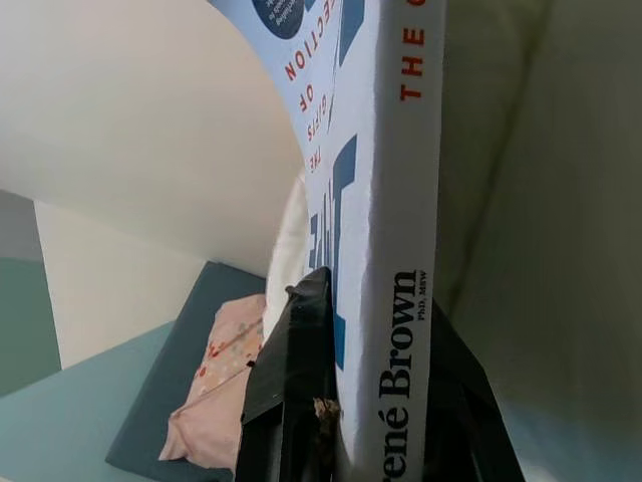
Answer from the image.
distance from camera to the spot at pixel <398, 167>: 6.1 centimeters
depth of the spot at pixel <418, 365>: 6.2 centimeters
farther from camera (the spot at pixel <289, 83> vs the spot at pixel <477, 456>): the spot at pixel <289, 83>
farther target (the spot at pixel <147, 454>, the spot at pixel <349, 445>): the spot at pixel <147, 454>
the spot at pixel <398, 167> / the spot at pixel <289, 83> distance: 9.4 centimeters
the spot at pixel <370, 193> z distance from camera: 6.1 centimeters
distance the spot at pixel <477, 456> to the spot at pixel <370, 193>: 4.4 centimeters
